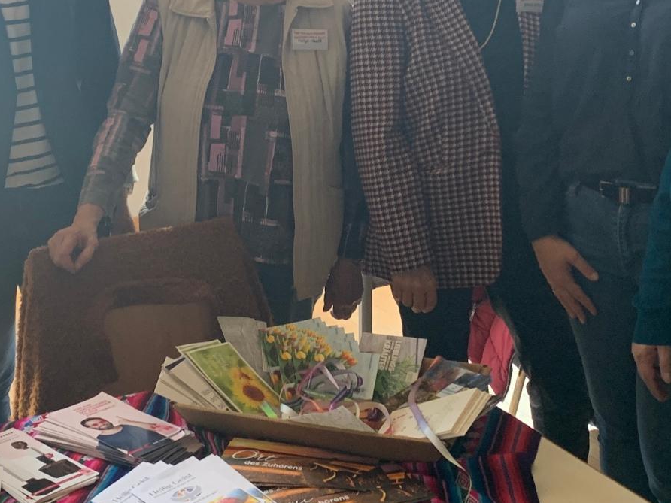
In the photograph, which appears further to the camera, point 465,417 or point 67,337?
point 67,337

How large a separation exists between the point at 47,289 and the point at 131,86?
0.47m

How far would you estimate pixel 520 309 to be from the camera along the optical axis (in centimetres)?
211

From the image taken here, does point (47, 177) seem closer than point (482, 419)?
No

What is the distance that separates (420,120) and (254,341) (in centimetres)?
66

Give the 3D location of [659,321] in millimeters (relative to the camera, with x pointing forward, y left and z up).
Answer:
(1669, -468, -98)

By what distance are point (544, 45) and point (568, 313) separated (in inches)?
18.3

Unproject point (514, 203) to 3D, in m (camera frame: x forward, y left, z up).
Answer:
(2.03, -0.32, 0.09)

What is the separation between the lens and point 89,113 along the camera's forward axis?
212 centimetres

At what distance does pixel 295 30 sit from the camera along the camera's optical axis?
1945 millimetres

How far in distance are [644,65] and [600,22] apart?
0.10m

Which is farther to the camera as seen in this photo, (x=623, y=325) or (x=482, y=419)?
(x=623, y=325)

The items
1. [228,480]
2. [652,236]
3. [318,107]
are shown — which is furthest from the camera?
[318,107]

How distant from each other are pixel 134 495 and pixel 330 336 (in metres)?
0.36

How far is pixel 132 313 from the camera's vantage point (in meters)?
1.71

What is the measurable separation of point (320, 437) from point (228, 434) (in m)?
0.13

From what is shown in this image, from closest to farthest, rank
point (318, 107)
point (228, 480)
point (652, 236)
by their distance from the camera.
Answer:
point (228, 480) → point (652, 236) → point (318, 107)

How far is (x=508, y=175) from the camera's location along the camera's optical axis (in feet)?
6.64

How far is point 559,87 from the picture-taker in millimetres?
1831

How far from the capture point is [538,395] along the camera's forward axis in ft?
7.17

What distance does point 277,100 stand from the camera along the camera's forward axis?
76.7 inches

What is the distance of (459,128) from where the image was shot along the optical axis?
199 centimetres

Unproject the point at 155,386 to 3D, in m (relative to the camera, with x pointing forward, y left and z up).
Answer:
(1.62, 0.26, -0.19)
